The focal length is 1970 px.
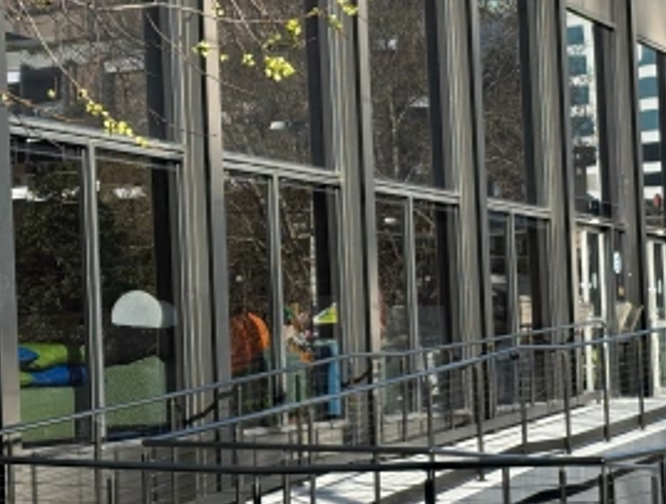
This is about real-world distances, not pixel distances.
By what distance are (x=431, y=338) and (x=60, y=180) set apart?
21.9 ft

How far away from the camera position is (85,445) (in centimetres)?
1453

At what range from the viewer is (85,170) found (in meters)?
15.0

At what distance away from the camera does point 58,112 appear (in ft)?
48.4

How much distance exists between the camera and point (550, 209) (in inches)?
943

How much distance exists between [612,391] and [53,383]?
10510 millimetres

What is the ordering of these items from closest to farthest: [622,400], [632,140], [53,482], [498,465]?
[498,465], [53,482], [622,400], [632,140]

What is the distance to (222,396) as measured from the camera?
16436 mm

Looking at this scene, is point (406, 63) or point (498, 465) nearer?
point (498, 465)

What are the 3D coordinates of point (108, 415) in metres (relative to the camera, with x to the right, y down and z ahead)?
(-1.68, 1.23, 15.03)

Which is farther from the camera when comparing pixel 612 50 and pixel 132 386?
pixel 612 50

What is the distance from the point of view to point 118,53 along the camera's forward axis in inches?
611

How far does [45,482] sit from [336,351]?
5.21 meters

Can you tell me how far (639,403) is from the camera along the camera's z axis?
64.7ft

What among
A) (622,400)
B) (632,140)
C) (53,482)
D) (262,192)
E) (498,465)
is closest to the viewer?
(498,465)

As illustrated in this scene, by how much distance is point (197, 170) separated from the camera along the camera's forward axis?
16.3 metres

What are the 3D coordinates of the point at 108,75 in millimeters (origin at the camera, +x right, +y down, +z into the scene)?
(-1719, -1355, 15400)

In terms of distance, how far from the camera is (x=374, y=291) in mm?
19056

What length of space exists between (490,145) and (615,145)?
4.43 m

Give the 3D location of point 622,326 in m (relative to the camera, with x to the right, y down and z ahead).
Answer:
(3.80, 0.98, 25.72)

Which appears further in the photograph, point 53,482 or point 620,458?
point 53,482

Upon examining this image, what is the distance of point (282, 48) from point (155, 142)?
2.49m

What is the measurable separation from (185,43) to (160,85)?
41cm
